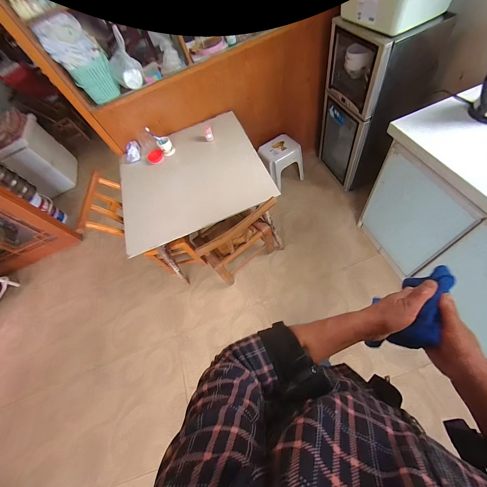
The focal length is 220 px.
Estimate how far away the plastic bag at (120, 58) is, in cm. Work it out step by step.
Edges: (112, 29), (143, 79)
Real span ~ 31.1 cm
Apparent span = sqrt((143 - 112)**2 + (79 - 29)**2) = 59 px
Distance from the camera = focal length * real span / apparent span = 220 * 31.1 / 59 = 116.0 cm
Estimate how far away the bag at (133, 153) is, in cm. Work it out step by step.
Edges: (133, 140), (133, 163)
Real span ~ 13.9 cm
Apparent span = 163 - 140 = 23 px
Distance from the camera = focal length * real span / apparent span = 220 * 13.9 / 23 = 133.0 cm
